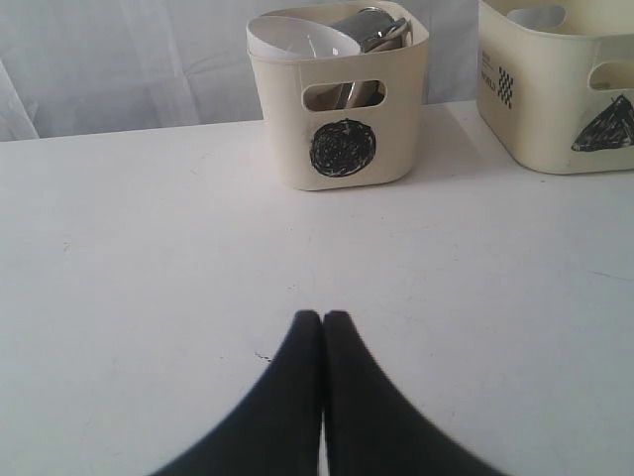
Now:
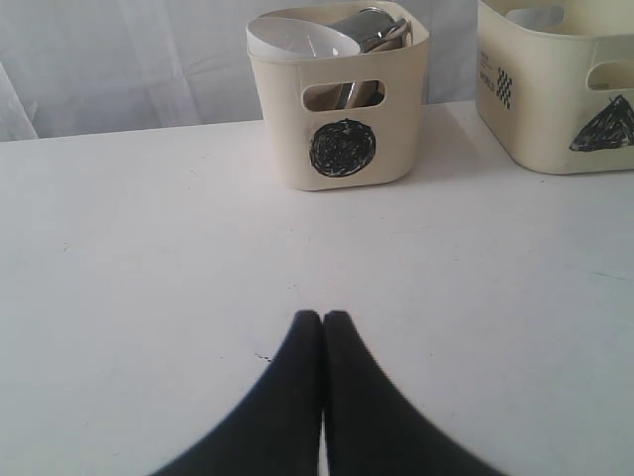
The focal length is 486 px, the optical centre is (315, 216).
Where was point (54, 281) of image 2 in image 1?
[54, 281]
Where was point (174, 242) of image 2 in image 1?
[174, 242]
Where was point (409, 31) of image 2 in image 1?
[409, 30]
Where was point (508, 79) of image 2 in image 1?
[510, 79]
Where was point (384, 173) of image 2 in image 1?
[385, 172]
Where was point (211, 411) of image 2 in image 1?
[210, 411]
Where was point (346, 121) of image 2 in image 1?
[346, 121]
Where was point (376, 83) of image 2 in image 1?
[377, 83]
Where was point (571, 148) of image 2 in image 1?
[572, 148]
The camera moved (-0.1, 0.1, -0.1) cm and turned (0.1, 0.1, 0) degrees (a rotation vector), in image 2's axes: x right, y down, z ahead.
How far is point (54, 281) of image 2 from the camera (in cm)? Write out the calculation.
Match in image 1: (54, 281)
Lens distortion: small
Corrected for the turn = (54, 281) rotated by (-0.1, -0.1, 0) degrees = (53, 282)
Parallax in x = 53 - 54 = -1 px, too small to triangulate
Depth ~ 46.7 cm
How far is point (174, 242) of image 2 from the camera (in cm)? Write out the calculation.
Match in image 1: (174, 242)
Lens distortion: small
Corrected for the turn = (174, 242) rotated by (-0.1, -0.1, 0) degrees = (173, 243)
Parallax in x = 173 - 174 = -1 px, too small to triangulate
Depth ~ 50.7 cm
